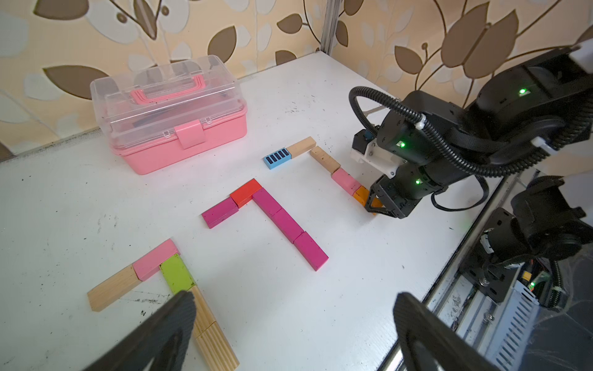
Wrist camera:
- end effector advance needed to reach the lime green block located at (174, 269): 166mm
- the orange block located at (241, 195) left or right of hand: left
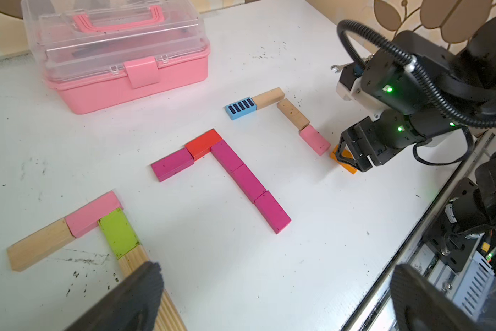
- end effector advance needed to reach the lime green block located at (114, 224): 175mm
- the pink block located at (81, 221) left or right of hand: left
